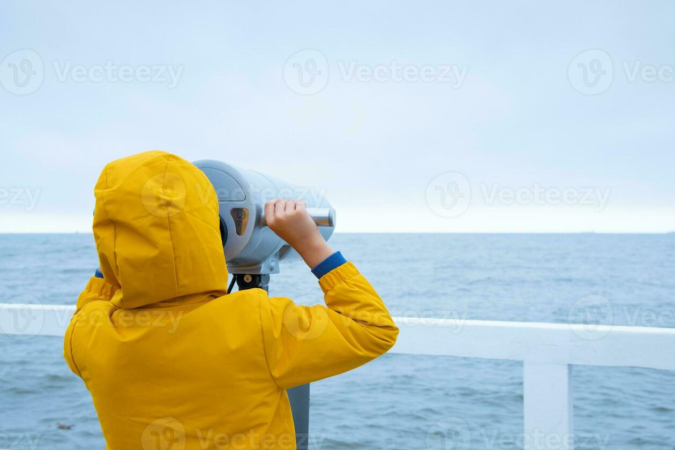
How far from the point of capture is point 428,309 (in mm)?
18059

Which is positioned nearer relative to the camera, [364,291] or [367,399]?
[364,291]

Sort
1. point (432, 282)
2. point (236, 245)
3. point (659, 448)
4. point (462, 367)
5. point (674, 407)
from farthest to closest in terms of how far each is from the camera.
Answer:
point (432, 282) → point (462, 367) → point (674, 407) → point (659, 448) → point (236, 245)

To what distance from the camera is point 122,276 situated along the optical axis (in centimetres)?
92

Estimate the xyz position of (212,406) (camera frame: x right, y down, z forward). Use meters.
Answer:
(-0.22, 0.31, 0.97)

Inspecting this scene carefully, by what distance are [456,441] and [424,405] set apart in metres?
0.90

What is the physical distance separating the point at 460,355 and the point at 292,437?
2.50 feet

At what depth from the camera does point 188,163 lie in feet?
3.21

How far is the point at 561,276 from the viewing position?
29.4 meters

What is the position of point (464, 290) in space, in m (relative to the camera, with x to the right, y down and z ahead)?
(5.34, 2.76, 23.32)

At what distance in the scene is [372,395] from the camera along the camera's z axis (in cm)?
793

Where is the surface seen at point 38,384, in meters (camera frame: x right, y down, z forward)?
(-4.60, 2.45, 8.65)

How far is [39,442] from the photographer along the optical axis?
6300mm

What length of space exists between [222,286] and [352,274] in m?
0.24

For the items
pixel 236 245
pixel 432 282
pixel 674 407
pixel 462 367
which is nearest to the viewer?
pixel 236 245

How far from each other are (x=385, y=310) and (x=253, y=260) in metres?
0.36

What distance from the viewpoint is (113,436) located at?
1.01 metres

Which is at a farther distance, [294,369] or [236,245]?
[236,245]

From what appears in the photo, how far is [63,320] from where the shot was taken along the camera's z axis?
201cm

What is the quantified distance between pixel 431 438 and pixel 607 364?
5.19 metres

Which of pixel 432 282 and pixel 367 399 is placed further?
pixel 432 282

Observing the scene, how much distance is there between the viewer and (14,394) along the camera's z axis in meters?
8.29

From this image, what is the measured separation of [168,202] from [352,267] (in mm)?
348
